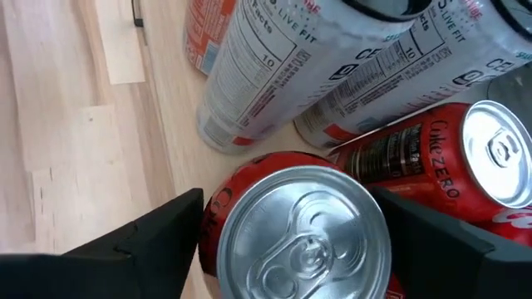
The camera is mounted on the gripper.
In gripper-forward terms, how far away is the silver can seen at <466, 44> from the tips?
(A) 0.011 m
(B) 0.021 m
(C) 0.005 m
(B)
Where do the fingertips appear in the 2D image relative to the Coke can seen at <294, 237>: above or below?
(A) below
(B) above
(B)
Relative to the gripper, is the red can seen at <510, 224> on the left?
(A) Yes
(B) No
(B)
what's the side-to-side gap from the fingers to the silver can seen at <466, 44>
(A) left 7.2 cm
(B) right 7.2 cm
(B)
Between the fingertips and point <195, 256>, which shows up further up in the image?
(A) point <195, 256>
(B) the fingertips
(B)
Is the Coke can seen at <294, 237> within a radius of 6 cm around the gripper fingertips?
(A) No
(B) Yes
(B)
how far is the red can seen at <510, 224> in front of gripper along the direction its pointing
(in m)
0.020 m.
